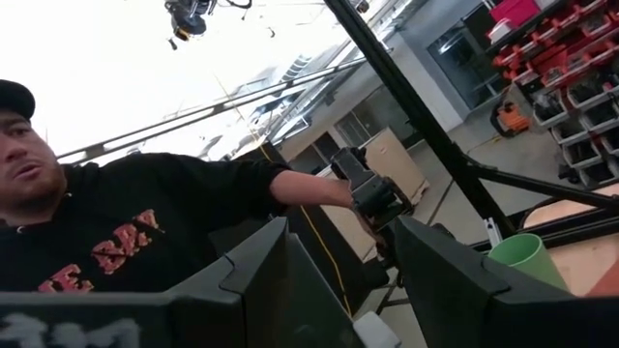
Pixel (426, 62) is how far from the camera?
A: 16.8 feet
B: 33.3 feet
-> A
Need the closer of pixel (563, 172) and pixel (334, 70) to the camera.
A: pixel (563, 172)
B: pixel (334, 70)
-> A
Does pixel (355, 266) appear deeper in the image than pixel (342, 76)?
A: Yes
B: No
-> B
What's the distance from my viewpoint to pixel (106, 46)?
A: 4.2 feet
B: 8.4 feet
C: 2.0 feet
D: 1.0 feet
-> B
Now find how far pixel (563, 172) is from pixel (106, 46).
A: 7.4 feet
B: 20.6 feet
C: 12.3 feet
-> C
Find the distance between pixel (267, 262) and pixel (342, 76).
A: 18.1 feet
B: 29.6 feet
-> A
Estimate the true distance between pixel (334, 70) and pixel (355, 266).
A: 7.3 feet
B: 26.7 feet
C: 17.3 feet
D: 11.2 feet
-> D
